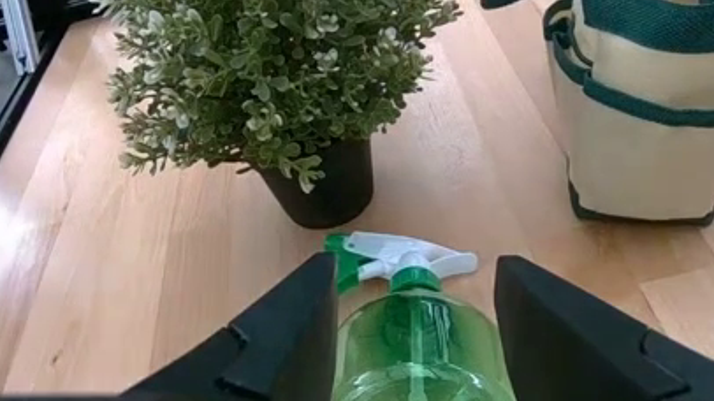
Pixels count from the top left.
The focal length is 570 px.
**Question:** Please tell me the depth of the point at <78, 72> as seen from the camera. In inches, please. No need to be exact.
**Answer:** 24

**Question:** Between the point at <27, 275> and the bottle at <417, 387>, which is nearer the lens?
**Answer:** bottle at <417, 387>

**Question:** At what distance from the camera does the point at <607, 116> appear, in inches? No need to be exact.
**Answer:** 10

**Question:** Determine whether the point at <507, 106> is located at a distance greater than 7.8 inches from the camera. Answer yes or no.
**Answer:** Yes

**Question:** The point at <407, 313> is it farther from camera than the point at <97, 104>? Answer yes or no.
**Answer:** No

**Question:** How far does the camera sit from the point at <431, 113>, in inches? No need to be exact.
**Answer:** 17

